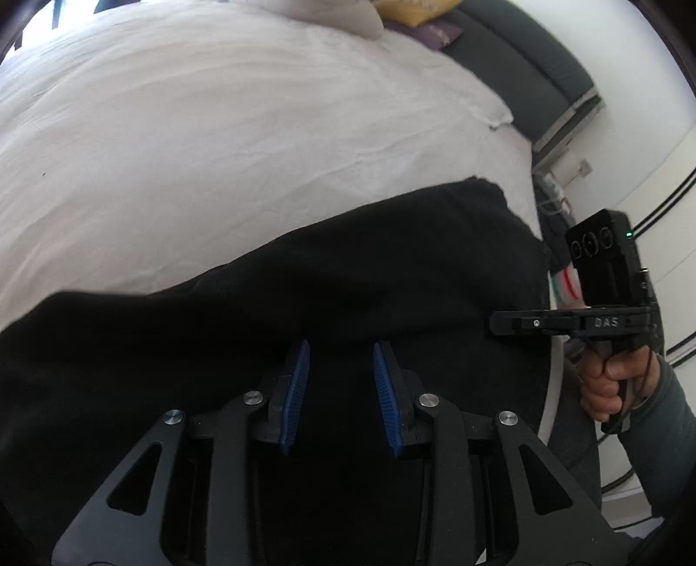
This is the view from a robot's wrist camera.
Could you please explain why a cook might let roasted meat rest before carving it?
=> Resting helps the meat keep more of its juices when it is carved.
Where along the depth axis is the spot seen at (369, 270), counting from the camera?
=> ~145mm
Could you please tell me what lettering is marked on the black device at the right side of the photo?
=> The letters DAS
Verify: point (406, 59) has smaller depth from the camera than the white bed seen at (218, 131).
=> no
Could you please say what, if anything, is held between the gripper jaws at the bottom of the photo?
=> Nothing is held between the jaws, which are open.
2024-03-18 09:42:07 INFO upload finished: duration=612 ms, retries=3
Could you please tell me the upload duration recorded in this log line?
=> The recorded upload duration is 612 ms.
Judge whether point (232, 245) lies more than 54mm away from the camera.
=> yes
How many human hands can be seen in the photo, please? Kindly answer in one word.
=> One
I'd like the distance from the camera to point (240, 304).
=> ~107mm
